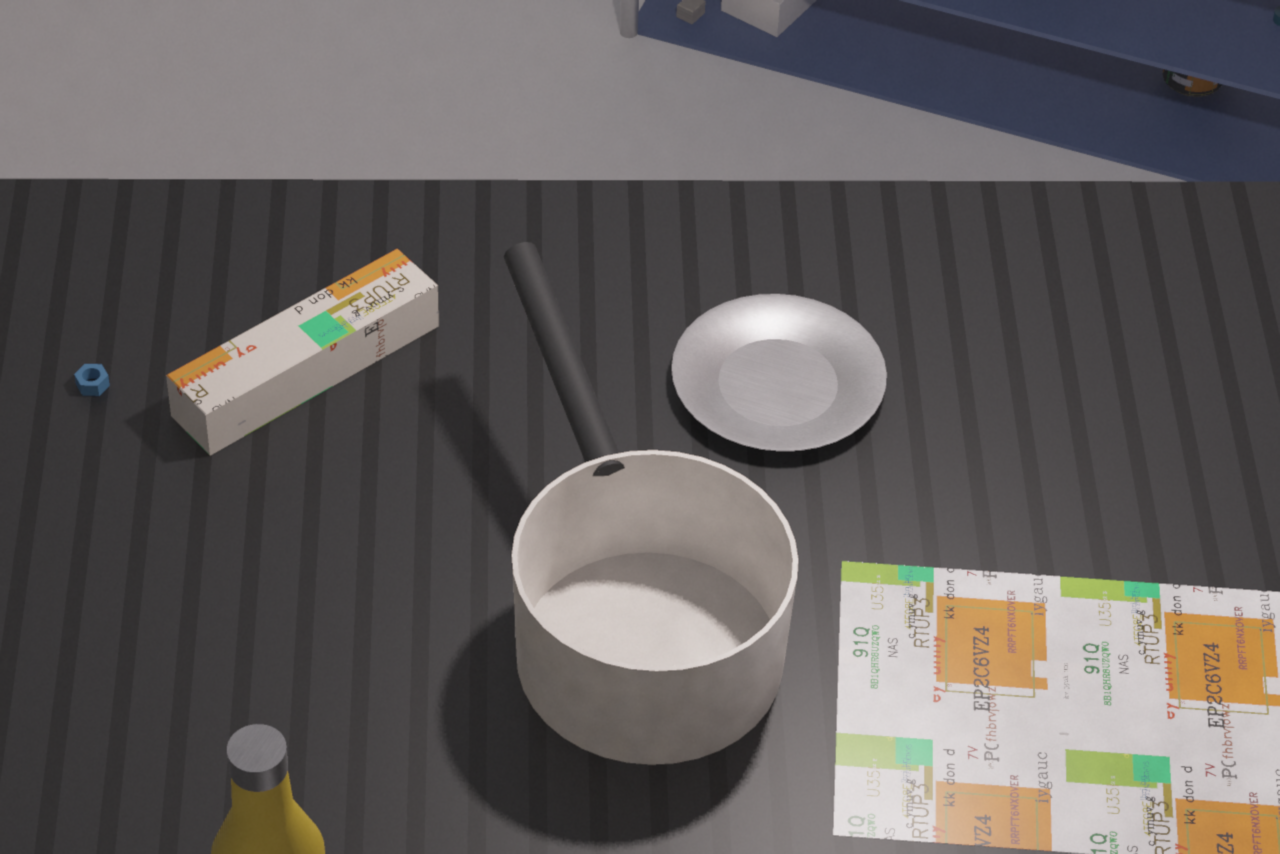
**For this image, is the plate @ (779,372) less than 100 centimeters away from the camera?**
No

**Calculate the distance from the pot @ (643,581) to the box @ (302,351). No need to be exact.**
28 centimeters

**Check: the box @ (302,351) nearer than 300 centimeters to camera?**
Yes

